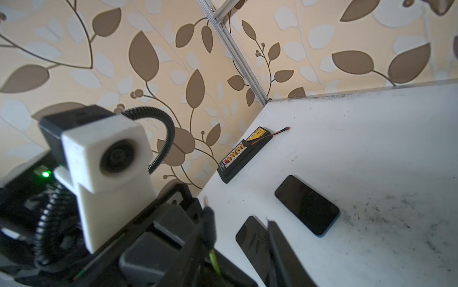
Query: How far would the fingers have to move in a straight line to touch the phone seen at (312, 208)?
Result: 331 mm
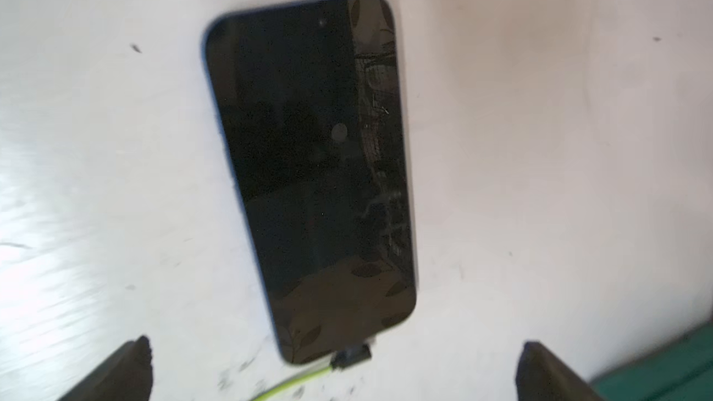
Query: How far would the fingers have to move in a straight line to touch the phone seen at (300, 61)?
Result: 91 mm
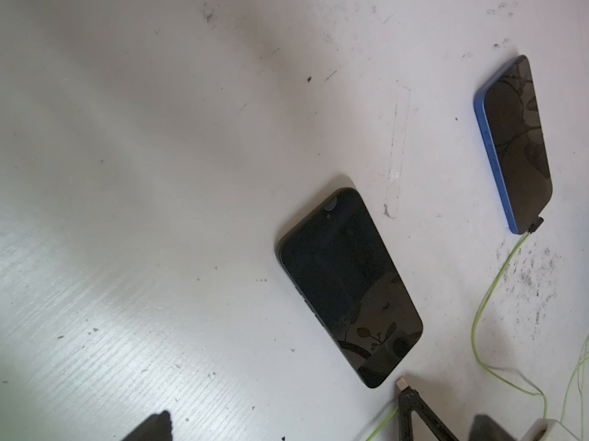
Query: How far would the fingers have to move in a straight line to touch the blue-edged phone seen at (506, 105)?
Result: 300 mm
